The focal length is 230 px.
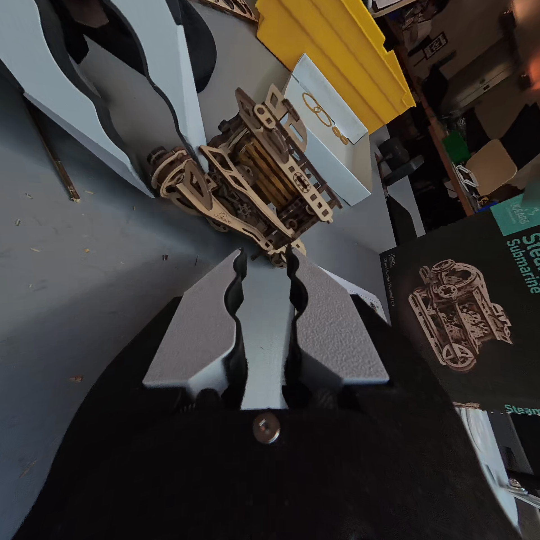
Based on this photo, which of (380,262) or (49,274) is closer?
(49,274)

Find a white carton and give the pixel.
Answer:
(330, 140)

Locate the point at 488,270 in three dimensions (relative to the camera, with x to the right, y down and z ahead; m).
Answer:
(0.225, 0.000, 0.234)

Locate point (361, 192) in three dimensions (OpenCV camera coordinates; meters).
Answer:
(0.129, -0.109, 0.321)

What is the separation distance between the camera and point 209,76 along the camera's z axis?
230 mm

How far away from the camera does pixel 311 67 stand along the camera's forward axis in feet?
1.181

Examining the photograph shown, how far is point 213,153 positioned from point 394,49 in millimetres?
4311

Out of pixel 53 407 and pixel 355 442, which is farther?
pixel 53 407

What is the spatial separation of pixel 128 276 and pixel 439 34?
6.024 m

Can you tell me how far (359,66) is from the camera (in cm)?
35.9

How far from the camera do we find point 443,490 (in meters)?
0.042

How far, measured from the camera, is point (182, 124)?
12.0 cm

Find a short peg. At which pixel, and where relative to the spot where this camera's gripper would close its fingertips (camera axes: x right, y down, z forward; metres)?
[254, 257], offset (-0.010, 0.004, 0.016)

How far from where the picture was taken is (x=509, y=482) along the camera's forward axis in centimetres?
30.8

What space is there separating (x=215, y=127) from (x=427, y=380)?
0.827 ft

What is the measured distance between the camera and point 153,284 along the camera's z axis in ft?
0.462

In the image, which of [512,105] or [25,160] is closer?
[25,160]

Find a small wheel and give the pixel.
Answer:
[280, 260]

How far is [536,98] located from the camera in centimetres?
453.7

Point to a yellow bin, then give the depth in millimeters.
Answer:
(336, 52), 346 millimeters

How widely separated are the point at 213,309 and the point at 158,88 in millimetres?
111
